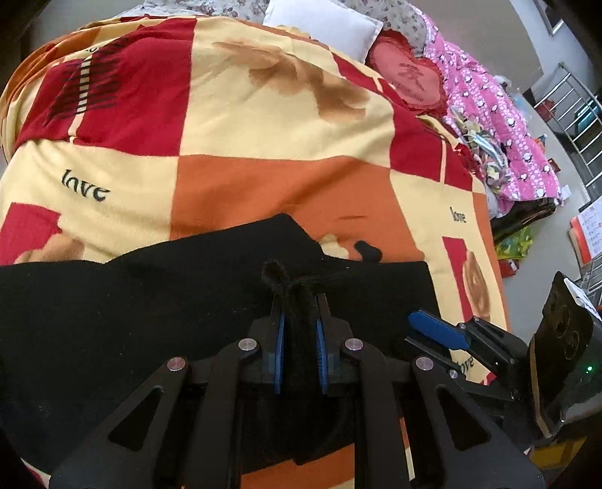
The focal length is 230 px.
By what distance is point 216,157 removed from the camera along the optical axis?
182 mm

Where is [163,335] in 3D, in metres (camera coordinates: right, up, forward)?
(-0.071, -0.047, 0.101)

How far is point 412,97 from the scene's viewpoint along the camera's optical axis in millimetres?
652

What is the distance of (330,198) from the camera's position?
21.6 centimetres

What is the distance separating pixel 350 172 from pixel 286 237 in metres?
0.134

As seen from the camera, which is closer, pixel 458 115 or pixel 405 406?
pixel 405 406

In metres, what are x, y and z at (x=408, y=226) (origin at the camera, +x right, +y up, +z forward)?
(0.134, 0.024, 0.260)

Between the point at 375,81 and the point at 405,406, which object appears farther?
the point at 375,81

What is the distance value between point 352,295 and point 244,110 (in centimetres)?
19.5

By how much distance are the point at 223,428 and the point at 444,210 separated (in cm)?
40.3

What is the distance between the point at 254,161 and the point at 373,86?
37.6 cm

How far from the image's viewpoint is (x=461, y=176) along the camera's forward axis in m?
0.353

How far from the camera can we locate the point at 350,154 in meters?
0.236

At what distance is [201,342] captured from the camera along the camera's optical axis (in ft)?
0.352

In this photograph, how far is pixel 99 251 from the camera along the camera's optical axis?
0.113 m

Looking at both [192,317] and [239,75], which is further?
[239,75]

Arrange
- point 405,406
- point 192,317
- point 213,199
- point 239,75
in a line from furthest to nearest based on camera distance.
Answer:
1. point 239,75
2. point 213,199
3. point 192,317
4. point 405,406

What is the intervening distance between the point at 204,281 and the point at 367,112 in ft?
0.842

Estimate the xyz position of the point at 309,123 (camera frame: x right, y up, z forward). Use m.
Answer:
(0.012, 0.130, 0.221)

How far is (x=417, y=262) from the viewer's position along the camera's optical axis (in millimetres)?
183

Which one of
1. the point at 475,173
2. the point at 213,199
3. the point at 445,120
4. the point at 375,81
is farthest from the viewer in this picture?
the point at 445,120

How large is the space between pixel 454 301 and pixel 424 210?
135 mm

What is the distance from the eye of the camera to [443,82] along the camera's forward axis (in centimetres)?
70.1
